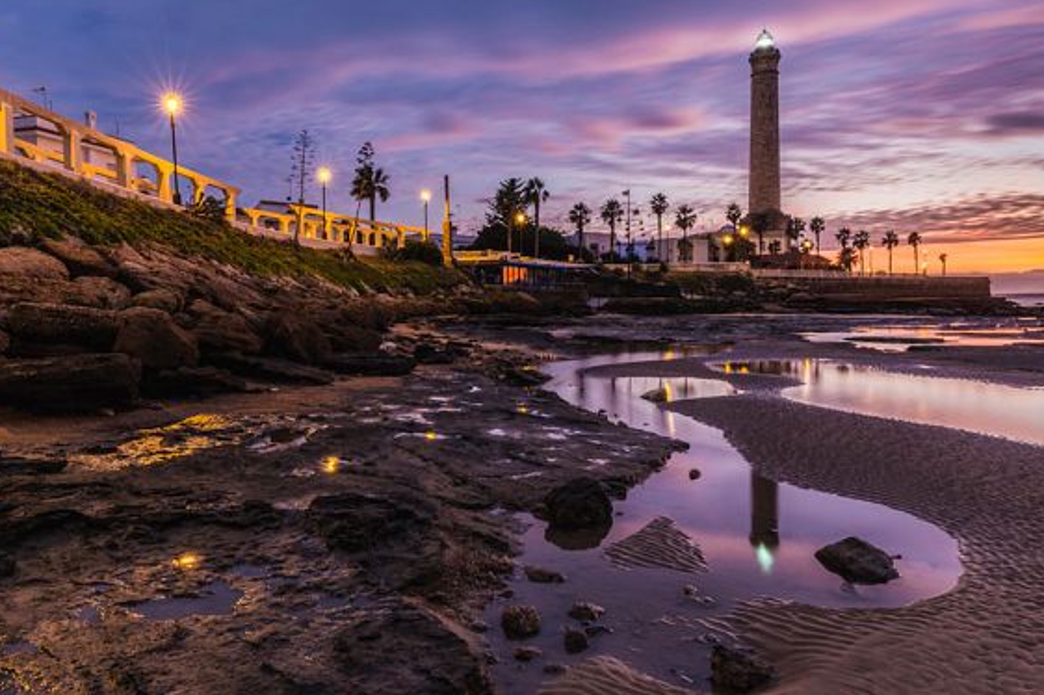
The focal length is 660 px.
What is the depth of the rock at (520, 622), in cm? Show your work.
Edge pixels: (499, 622), (541, 622)
Real span: about 32.8 cm
Span in pixels = 541 - 499 = 42 px
Depth = focal length * real span / span in pixels = 660 * 32.8 / 42 = 515.4 cm
